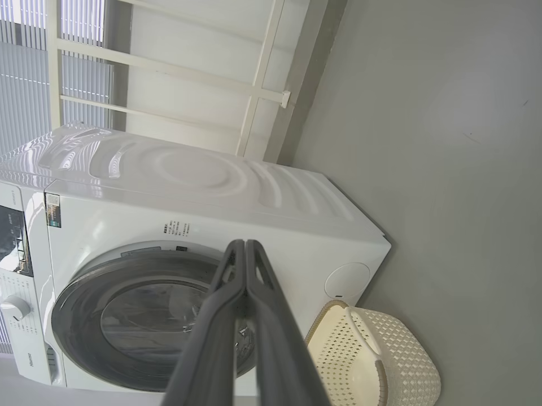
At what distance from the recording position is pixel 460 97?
1.790 feet

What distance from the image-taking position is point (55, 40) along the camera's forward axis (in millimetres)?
869

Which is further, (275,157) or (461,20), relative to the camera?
(275,157)

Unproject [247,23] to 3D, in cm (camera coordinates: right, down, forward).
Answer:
(-9.4, -72.1, 109.8)

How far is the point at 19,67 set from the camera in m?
0.987

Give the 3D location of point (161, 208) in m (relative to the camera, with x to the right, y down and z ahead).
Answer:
(-0.190, 0.009, 0.463)

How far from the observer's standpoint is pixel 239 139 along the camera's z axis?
48.31 inches

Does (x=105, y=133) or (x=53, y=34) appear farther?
(x=53, y=34)

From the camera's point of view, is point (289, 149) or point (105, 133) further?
point (289, 149)

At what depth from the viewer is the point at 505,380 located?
398 millimetres

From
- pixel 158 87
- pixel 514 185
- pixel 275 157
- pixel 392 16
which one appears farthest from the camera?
pixel 275 157

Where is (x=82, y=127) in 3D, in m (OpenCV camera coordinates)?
(-0.482, -0.194, 0.653)

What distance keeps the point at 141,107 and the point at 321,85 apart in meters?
0.756

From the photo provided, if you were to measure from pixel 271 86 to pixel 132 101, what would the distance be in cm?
61.4

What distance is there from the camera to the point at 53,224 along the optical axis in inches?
16.90

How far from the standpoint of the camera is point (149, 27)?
3.352ft

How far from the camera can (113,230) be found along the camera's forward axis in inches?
17.89

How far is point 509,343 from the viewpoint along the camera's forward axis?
1.320ft

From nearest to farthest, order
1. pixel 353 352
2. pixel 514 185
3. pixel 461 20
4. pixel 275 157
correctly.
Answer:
pixel 514 185
pixel 461 20
pixel 353 352
pixel 275 157

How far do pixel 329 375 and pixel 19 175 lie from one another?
0.753 m

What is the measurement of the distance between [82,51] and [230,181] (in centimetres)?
82.8

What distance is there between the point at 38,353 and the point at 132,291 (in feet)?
0.966

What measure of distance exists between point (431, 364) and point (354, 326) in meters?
0.137
